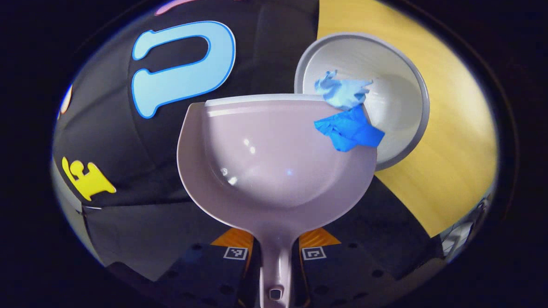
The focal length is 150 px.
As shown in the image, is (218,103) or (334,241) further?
(218,103)

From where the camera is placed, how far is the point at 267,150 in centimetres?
15.5

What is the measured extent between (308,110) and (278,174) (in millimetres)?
83

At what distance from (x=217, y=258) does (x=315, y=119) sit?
16.1 cm

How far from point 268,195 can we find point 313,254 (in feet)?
0.290

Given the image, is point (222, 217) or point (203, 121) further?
point (203, 121)

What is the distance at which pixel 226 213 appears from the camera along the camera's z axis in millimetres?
117

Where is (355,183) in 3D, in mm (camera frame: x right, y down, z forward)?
(76, 30, 121)

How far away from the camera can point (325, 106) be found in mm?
149

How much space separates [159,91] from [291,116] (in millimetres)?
407

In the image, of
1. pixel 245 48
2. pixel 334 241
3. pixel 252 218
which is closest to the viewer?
pixel 334 241

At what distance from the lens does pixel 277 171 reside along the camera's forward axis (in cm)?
15.3

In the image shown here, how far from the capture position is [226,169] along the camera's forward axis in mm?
156

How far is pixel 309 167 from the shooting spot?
15.1 centimetres

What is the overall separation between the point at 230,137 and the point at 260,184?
0.219ft

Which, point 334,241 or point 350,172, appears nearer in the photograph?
point 334,241

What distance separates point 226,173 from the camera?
0.510 feet

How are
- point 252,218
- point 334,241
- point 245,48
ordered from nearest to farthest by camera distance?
point 334,241 → point 252,218 → point 245,48

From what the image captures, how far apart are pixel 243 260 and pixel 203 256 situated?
2.4 centimetres

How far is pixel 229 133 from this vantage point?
15.6 centimetres

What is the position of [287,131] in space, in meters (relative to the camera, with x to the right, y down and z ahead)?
(0.014, -0.027, 0.153)

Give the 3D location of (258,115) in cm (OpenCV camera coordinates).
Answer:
(-1.7, -4.7, 15.3)

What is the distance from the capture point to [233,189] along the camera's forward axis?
150mm
